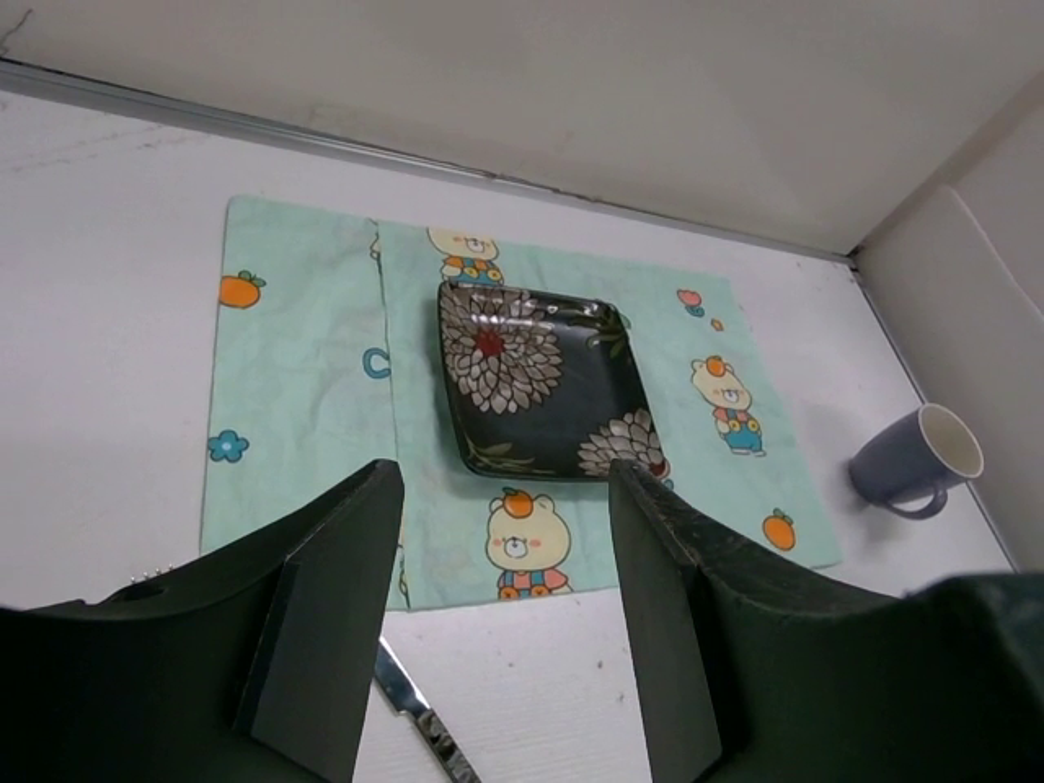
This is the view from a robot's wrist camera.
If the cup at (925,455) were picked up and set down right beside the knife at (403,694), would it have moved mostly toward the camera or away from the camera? toward the camera
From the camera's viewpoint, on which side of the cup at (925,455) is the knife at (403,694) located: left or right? left
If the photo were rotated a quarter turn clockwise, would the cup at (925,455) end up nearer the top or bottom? bottom
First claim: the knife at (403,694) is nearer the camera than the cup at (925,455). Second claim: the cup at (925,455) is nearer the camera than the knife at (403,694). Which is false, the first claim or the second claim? the second claim
